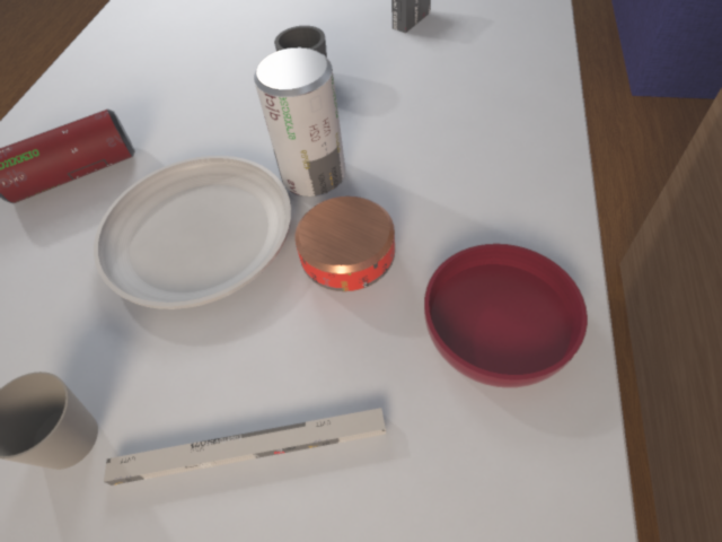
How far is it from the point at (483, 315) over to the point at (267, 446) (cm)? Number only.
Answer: 19.2
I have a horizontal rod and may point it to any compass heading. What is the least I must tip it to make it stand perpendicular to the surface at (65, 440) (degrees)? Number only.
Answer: 8
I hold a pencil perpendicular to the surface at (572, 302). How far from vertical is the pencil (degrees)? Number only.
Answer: 82
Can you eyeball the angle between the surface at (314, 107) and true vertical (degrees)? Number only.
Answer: 0
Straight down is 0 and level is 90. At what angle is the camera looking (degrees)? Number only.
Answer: 36
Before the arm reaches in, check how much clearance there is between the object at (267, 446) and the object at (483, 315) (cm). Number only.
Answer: 6.0
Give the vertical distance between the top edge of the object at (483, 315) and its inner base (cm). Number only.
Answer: 2.0
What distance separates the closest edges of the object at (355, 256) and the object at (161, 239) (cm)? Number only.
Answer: 1.2
